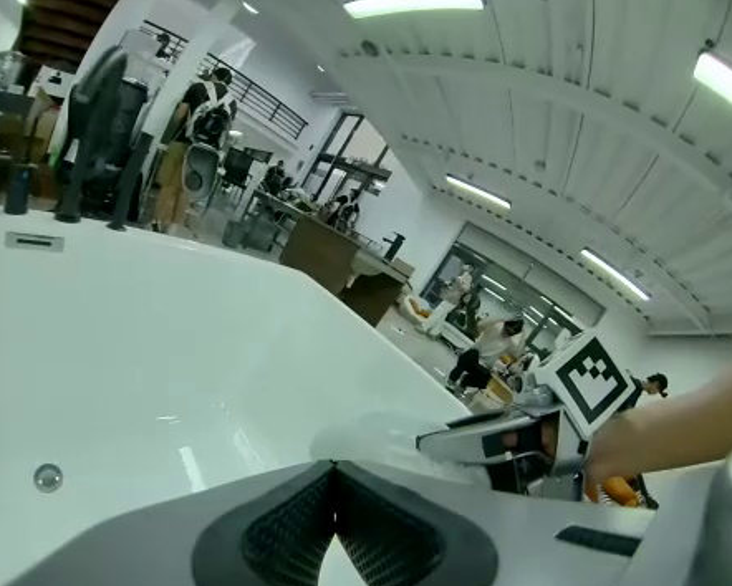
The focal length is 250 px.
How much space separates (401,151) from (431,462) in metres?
5.35

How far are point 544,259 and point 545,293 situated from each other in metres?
0.72

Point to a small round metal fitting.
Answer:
[48,477]

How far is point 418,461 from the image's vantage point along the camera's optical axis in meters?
0.18

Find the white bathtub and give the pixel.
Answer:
(131, 368)

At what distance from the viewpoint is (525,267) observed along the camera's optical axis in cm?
517.8

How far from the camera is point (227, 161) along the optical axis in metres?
3.63

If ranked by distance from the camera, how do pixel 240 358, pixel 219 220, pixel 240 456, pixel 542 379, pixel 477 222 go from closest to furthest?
pixel 542 379 → pixel 240 456 → pixel 240 358 → pixel 219 220 → pixel 477 222

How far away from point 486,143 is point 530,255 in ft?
9.37

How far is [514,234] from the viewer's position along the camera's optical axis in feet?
17.02

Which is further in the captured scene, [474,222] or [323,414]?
[474,222]

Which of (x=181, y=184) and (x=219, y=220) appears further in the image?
(x=219, y=220)

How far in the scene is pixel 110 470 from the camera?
283 mm

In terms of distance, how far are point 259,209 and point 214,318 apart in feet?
9.70

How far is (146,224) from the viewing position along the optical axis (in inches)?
70.36

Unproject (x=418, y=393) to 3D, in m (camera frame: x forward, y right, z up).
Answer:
(0.575, 0.132, -0.239)

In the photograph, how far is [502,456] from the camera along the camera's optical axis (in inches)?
6.62

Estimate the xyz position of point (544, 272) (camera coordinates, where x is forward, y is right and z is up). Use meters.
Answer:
(4.985, 3.802, 0.558)

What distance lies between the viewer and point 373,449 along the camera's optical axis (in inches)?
7.34
